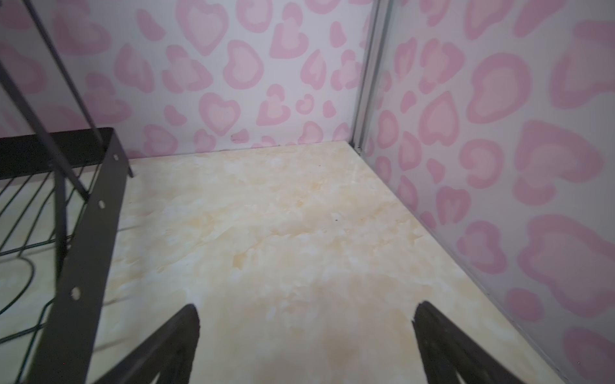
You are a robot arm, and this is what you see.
The range from the camera to the spot at 170,308 is 190 mm.
Depth-wise, of the spot at 377,370 and the spot at 174,139, the nearer is the spot at 377,370.
Between the spot at 285,345 and the spot at 515,214, the one that lies farther from the camera is the spot at 515,214.
The z-distance from the camera to the spot at 165,351 is 75 mm.
The spot at 218,134 has a depth from the camera of 431 mm.
Measured in 3D, the distance from the spot at 515,214 to the spot at 165,351 is 337 mm.
